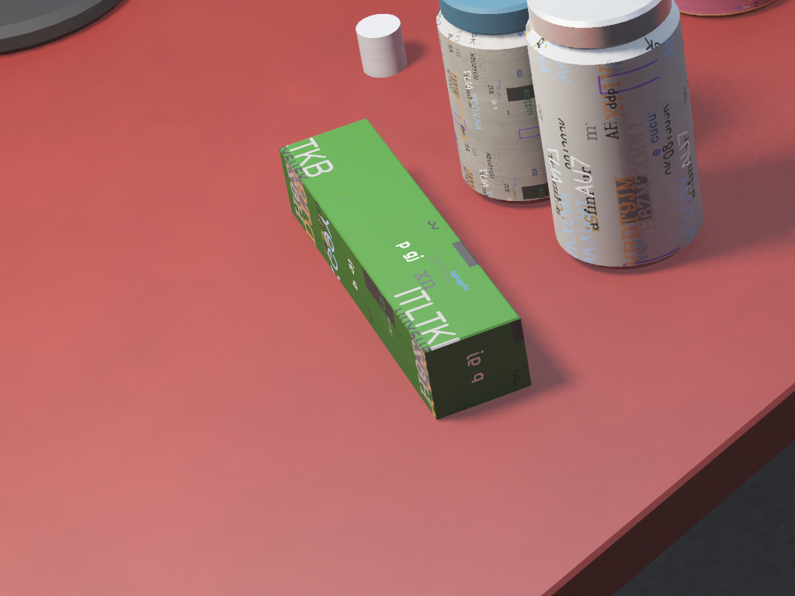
- Distance, the spot at (211, 441) to the box @ (406, 269)? Use metres. Use a full sentence.
- The real-world distance between the spot at (211, 441) and the box @ (406, 269) is approximately 0.12 m.
- How far away does the cylinder @ (381, 45) sit from the point where this was shot? Use metres. Use a full sentence.
- From where the picture was taken, the cylinder @ (381, 45) is about 1.71 m away.
- Calculate the distance from the cylinder @ (381, 45) to the spot at (494, 590). Use metres. Use a full sentence.
- The estimated distance from the spot at (494, 590) to the cylinder @ (381, 45) is 0.42 m.
- Straight-line distance, the spot at (232, 324) to the spot at (684, 15)? Use metres. Use a full sentence.
- distance from the spot at (232, 324) to the spot at (684, 15) is roughly 0.33 m
- What depth does the camera see the box @ (406, 269) at? Use metres. Tell me briefly.
- The depth at the box @ (406, 269) is 1.51 m.
- Estimate how far from the lens the spot at (494, 590) is. Use metres. Use a full sentence.
- Measured from the camera, the spot at (494, 590) is 1.38 m away.
- Is it the spot at (684, 15) or the spot at (465, 516) that's farther from the camera? Use a full sentence.
- Ranking the spot at (684, 15) and the spot at (465, 516) by depth, the farther comes out as the spot at (684, 15).
- Along the viewing direction, how far away is the spot at (449, 264)? Use metres. Answer in a sentence.
- The camera's distance to the spot at (449, 264) comes out to 1.51 m.
